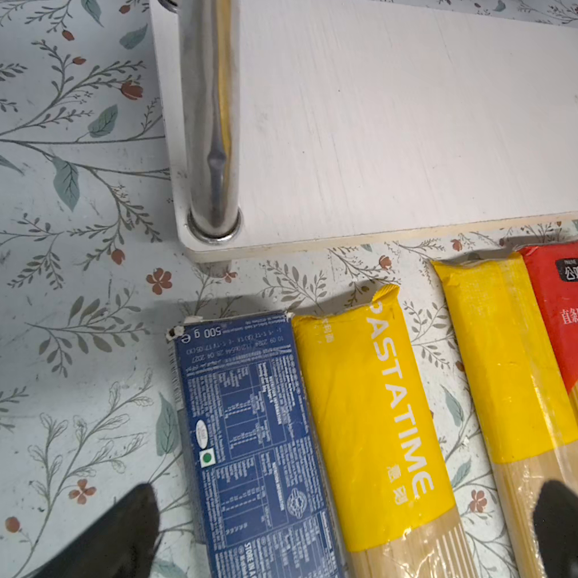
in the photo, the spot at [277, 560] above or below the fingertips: below
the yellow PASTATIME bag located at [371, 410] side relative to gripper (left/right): right
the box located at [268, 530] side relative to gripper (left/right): left
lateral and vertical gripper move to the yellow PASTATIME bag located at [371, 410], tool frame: right by 2 centimeters and down by 10 centimeters
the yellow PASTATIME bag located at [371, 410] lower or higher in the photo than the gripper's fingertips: higher
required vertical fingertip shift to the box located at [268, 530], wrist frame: down by 12 centimeters
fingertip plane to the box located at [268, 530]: 7 centimeters
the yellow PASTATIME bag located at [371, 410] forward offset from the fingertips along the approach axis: 13 centimeters
